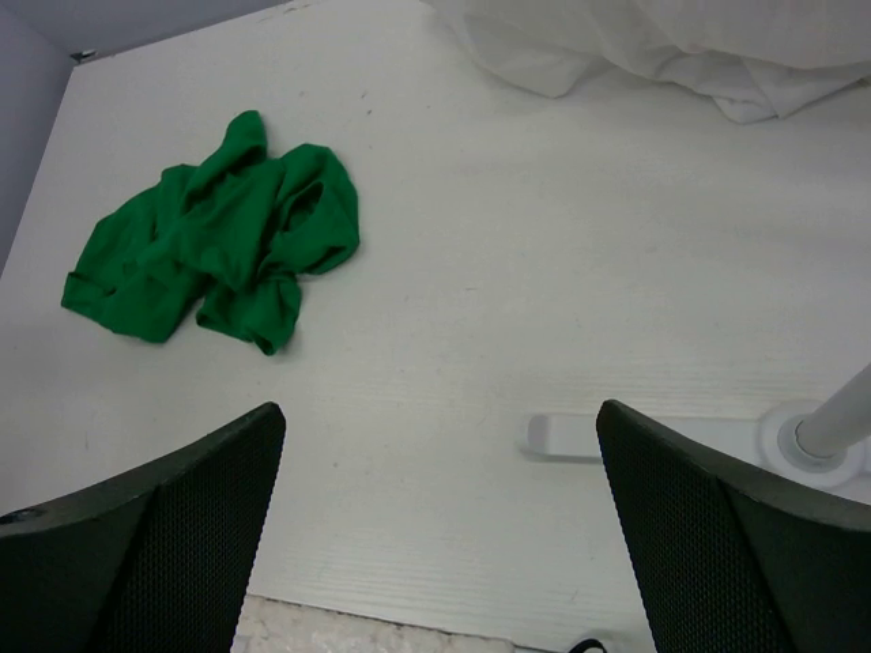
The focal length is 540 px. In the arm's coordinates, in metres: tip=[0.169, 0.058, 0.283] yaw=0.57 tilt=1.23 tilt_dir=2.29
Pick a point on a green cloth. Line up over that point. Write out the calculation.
Green cloth: pixel (227, 230)
Where the gripper would land: (585, 469)
Gap right in the picture ~ -0.315 m
Gap up in the picture ~ 0.232 m
Picture right, in the arm's axes = (cos(yaw), sin(yaw)) = (cos(0.57), sin(0.57)) = (0.842, 0.540)
Picture up, in the arm's axes = (-sin(yaw), cos(yaw)) = (-0.540, 0.842)
Move = gap right * picture right + gap up * picture up = -0.315 * (0.842, 0.540) + 0.232 * (-0.540, 0.842) = (-0.391, 0.025) m
Target = tip + move = (0.169, 0.058) + (-0.391, 0.025) = (-0.222, 0.083) m
Distance to move = sqrt((-0.391)**2 + 0.025**2) = 0.392 m
Lined up before moving (within 0.02 m)? 0.392 >= 0.02, so no
